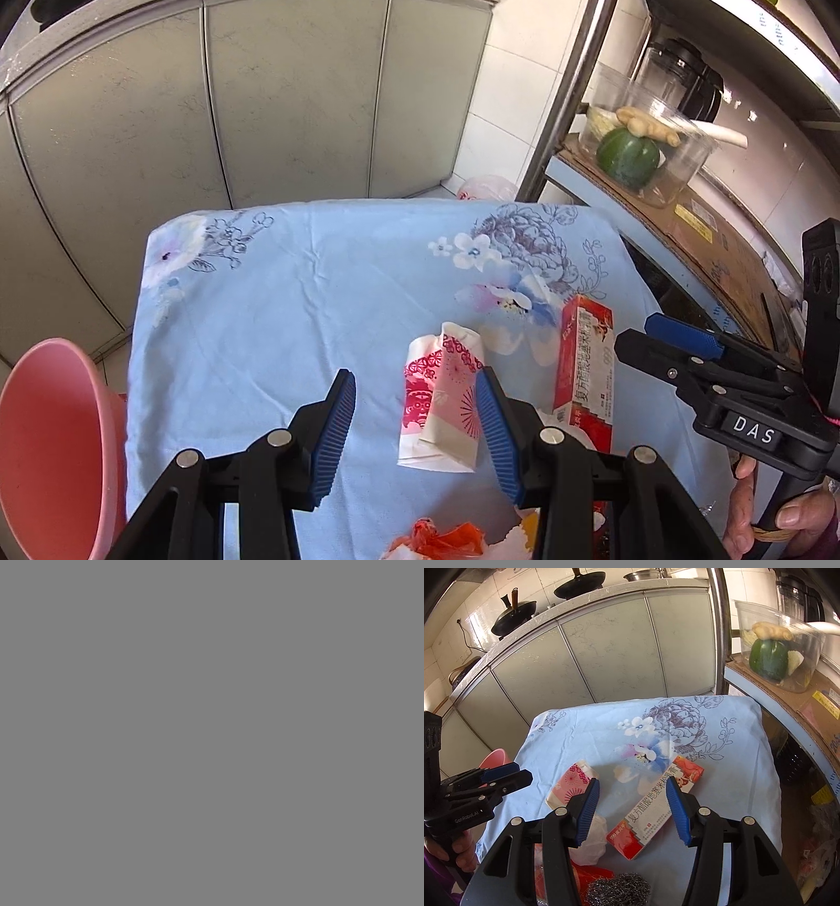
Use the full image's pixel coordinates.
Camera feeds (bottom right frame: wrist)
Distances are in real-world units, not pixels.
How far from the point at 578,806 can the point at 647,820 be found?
9.8 centimetres

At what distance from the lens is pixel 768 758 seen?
0.167 m

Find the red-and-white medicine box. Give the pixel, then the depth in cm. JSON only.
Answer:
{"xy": [655, 807], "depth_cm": 16.2}

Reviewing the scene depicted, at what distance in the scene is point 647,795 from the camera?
0.175m

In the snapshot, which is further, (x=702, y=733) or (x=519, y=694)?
(x=519, y=694)

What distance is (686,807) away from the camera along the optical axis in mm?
82

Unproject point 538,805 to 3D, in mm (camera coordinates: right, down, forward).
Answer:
(-162, 113, 225)

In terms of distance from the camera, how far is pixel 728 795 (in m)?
0.165

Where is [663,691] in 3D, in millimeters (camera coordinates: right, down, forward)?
(180, -280, 885)

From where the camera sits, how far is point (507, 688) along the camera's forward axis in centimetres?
57.8

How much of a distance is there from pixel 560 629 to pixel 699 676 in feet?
2.683

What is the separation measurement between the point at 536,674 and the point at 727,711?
0.752m

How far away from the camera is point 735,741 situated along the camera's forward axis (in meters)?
0.205

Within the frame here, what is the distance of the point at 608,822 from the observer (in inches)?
7.34

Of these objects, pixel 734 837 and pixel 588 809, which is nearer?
pixel 734 837

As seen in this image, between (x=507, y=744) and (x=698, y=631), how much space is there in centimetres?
130.7

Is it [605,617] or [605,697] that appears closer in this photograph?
[605,617]

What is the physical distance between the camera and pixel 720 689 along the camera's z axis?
375 millimetres
